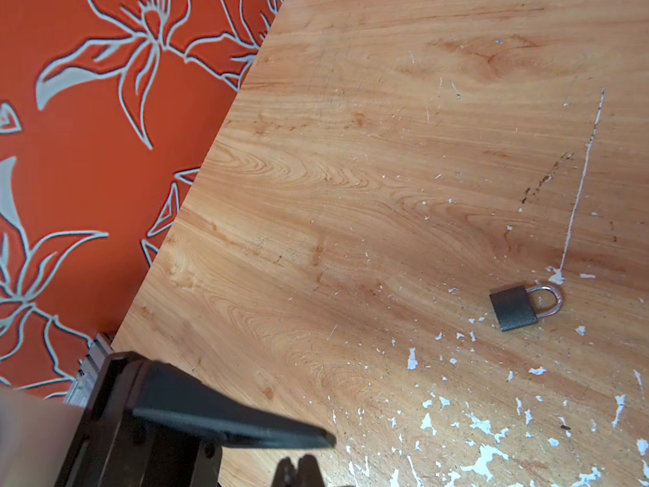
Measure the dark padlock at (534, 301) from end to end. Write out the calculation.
Actual size ≈ 5.5 cm
Endpoints: (495, 314), (560, 294)
Size in the image = √((560 - 495)² + (314 - 294)²) = 68 px
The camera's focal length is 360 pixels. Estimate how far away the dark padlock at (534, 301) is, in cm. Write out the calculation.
Distance from the camera = focal length × actual size / size in the image = 360 × 5.5 / 68 = 29.1 cm
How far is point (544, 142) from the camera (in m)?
0.34
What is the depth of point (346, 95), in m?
0.51
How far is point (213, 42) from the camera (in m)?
0.66
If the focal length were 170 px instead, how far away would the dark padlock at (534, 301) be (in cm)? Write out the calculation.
Distance from the camera = focal length × actual size / size in the image = 170 × 5.5 / 68 = 13.8 cm
